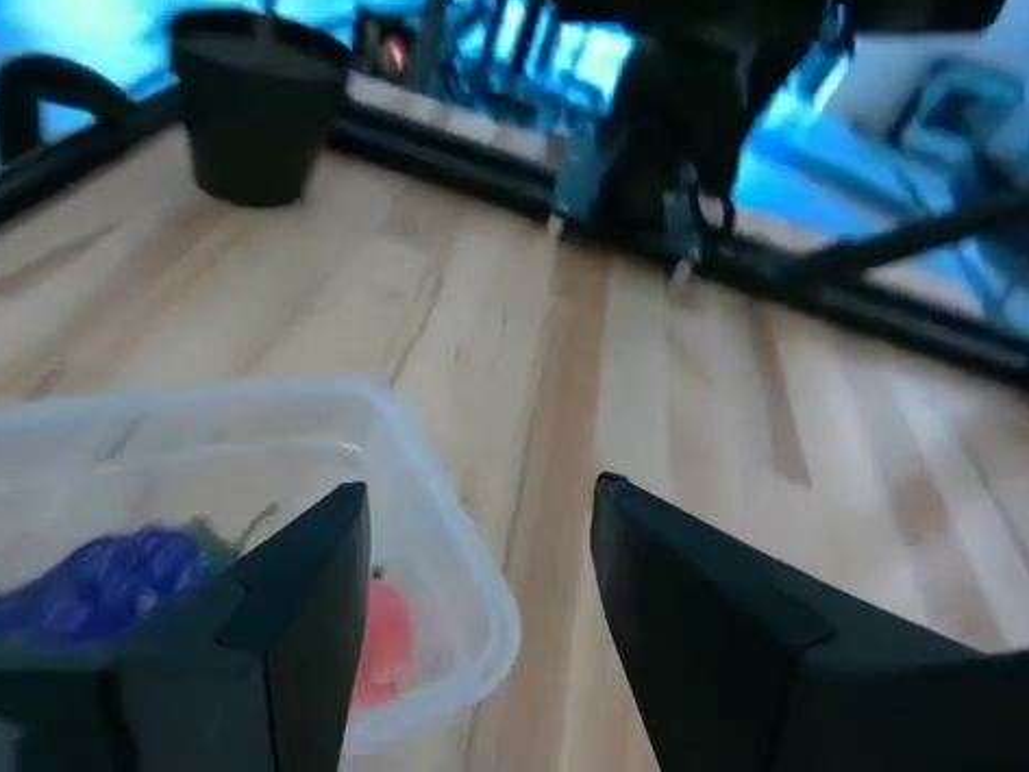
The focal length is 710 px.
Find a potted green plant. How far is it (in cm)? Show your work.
Location: (257, 64)
Opposite edges: (186, 115), (344, 82)
Apparent span = √((344 − 186)² + (115 − 82)²) = 161 px
Actual span ≈ 10.3 cm
Depth = focal length × actual span ÷ apparent span = 710 × 10.3 ÷ 161 = 45.4 cm
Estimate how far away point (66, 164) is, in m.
0.456
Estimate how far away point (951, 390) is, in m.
0.541
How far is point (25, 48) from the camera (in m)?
2.651
